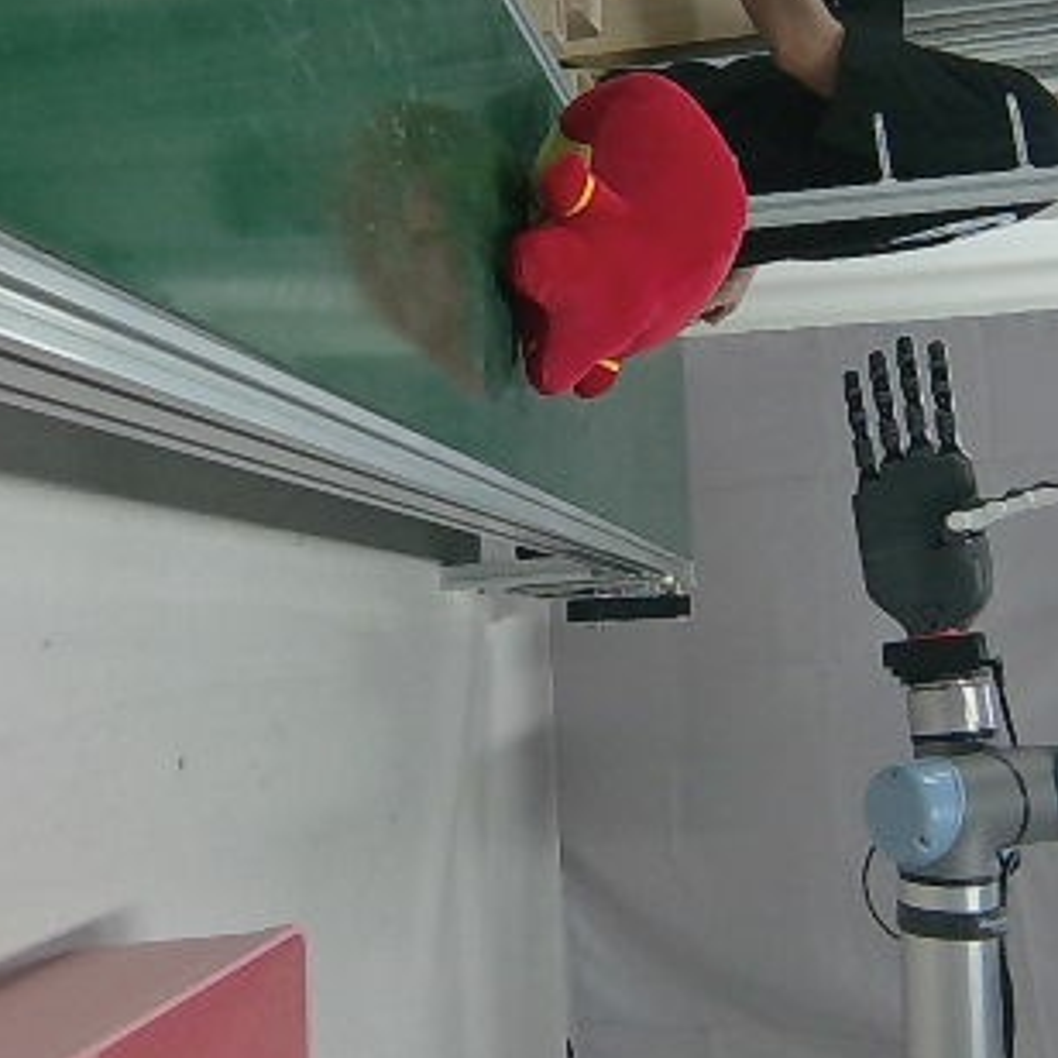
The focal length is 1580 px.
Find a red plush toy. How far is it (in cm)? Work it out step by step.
Position in the image: (626, 252)
Endpoints: (573, 389), (680, 91)
Apparent span = √((680 - 573)² + (389 - 91)²) = 317 px
Physical span ≈ 16.8 cm
Depth = focal length × physical span / apparent span = 1580 × 16.8 / 317 = 83.7 cm
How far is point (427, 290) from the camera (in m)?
0.640
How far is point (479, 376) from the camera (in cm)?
72.1
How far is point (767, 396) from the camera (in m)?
1.779
